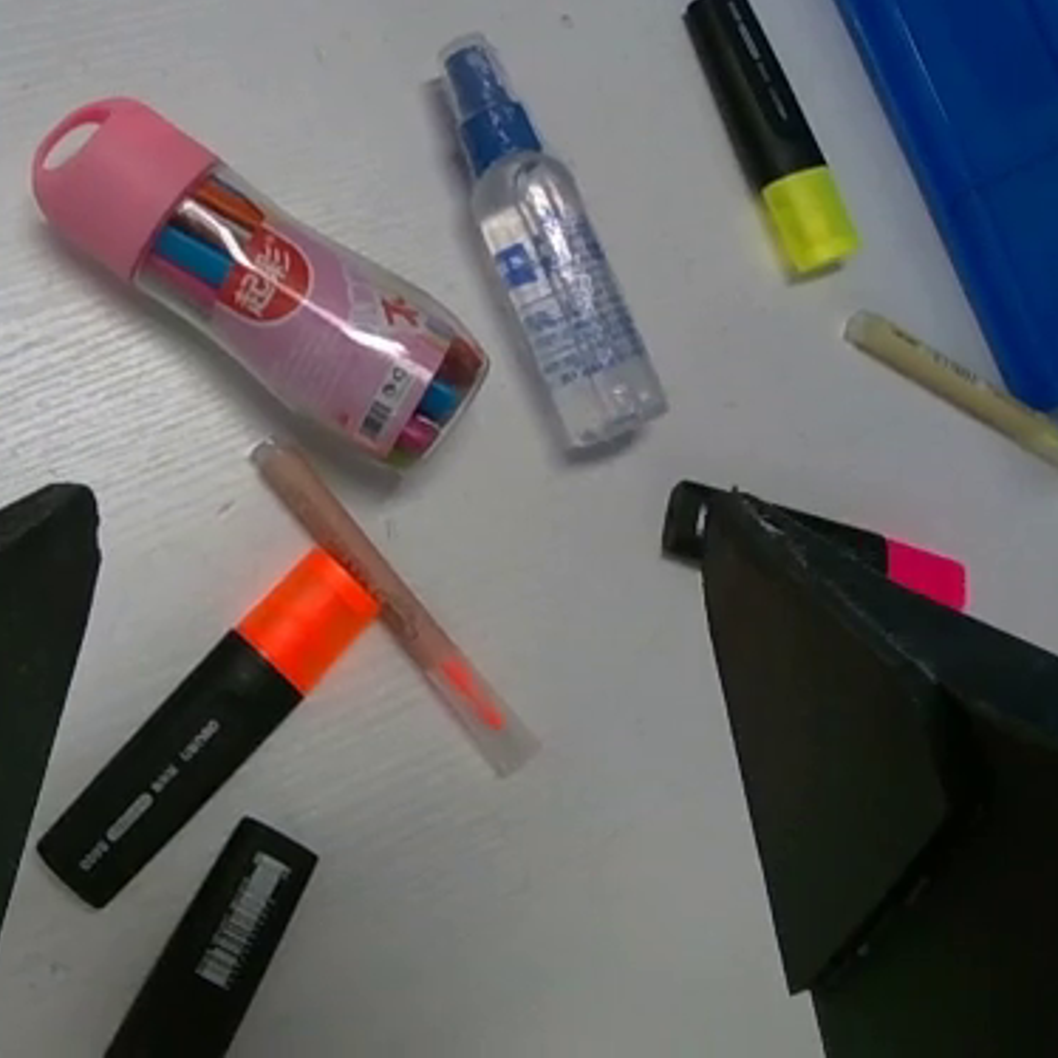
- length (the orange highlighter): 0.105 m
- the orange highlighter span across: 0.026 m
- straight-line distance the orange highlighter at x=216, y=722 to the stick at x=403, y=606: 0.061 m
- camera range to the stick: 0.316 m
